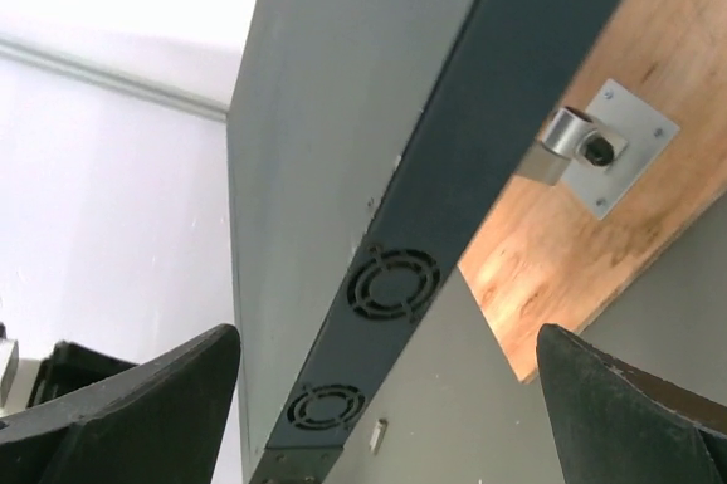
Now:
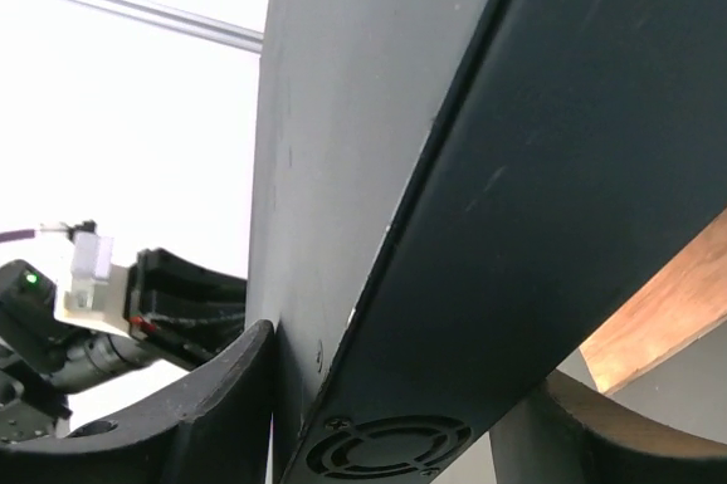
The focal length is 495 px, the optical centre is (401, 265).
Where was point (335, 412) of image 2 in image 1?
[373, 238]
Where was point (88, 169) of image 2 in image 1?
[31, 216]
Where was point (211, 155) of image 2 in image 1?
[157, 207]
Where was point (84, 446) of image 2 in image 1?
on the gripper
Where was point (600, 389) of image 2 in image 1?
[519, 379]
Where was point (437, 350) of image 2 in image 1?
[429, 190]
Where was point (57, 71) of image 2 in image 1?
[7, 123]
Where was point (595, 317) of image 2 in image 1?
[499, 174]
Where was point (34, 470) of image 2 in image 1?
on the gripper
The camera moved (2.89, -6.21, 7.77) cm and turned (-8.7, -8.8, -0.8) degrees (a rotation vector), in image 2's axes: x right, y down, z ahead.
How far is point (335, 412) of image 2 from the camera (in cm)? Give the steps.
Match in image 1: (373, 238)
Lens distortion: small
With the camera's turn undone = (373, 238) rotated by (8.7, 8.8, 0.8) degrees = (450, 161)
Shift in y = 161 - 412 = -251 px
Pixels from centre = 161 - 265 = -104 px
Depth = (focal length × move down - pixels from centre × move ahead) / shift = (495 × (-6.21) - (-104) × 7.77) / (-251) = (-3073.95 - (-808.08)) / (-251) = -2265.87 / (-251) = 9.0 cm
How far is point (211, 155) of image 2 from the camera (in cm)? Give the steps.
Match in image 1: (157, 207)
Lens distortion: small
With the camera's turn undone = (157, 207) rotated by (8.7, 8.8, 0.8) degrees = (241, 132)
Shift in x = 241 - 211 = 30 px
Pixels from centre = 241 - 401 = -160 px
Depth = (focal length × move right - pixels from centre × move ahead) / shift = (495 × 2.89 - (-160) × 7.77) / 30 = (1430.55 - (-1243.2)) / 30 = 2673.75 / 30 = 89.1 cm
